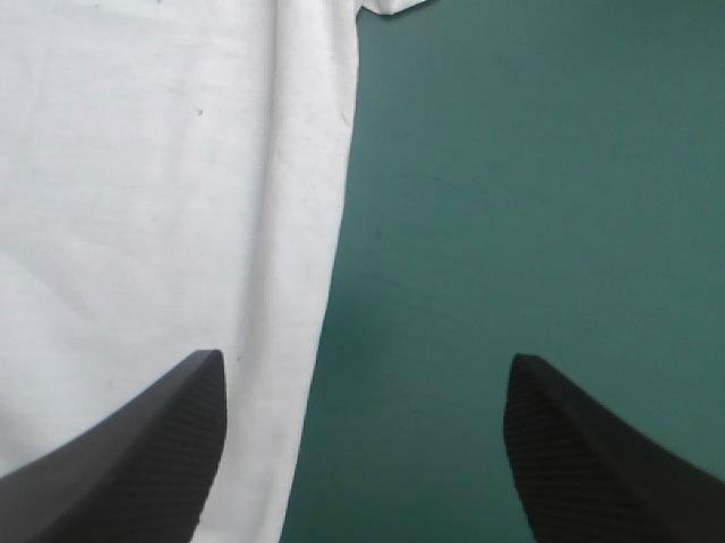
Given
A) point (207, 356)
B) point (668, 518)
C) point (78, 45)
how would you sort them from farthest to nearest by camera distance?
1. point (78, 45)
2. point (207, 356)
3. point (668, 518)

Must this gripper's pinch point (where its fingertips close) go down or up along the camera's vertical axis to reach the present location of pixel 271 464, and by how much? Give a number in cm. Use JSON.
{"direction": "down", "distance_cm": 6.4}

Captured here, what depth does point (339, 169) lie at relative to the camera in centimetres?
26.4

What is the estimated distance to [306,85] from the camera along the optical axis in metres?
0.263

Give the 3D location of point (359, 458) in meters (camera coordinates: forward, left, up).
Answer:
(0.255, 0.001, -0.097)

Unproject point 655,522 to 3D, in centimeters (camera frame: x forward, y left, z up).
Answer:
(6.5, -3.4, -3.2)

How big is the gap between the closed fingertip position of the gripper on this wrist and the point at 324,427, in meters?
0.142

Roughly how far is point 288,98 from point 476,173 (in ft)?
0.320

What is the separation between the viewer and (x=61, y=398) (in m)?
0.232

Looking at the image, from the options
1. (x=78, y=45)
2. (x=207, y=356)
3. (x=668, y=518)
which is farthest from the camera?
(x=78, y=45)

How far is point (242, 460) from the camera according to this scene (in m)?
0.243

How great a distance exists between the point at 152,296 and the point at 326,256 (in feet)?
0.258

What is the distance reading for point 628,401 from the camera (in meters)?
0.277

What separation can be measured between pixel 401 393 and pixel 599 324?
0.105 meters

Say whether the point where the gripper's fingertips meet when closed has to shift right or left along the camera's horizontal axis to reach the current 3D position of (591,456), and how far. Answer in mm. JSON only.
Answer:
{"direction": "right", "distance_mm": 33}

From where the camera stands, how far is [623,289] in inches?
11.09

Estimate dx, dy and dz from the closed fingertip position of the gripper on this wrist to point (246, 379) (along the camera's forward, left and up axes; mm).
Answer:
(127, 52, -28)

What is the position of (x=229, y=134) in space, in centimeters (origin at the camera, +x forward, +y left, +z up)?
(25.8, 6.1, 5.1)

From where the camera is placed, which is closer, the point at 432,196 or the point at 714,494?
the point at 714,494

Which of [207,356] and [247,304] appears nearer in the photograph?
[207,356]

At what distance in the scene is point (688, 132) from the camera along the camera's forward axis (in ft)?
0.968

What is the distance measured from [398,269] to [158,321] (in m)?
0.110

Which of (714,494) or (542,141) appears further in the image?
(542,141)

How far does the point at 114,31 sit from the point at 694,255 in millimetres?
301

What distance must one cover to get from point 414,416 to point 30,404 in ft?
0.535

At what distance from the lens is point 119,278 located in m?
0.245

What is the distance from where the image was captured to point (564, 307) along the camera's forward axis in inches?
10.88
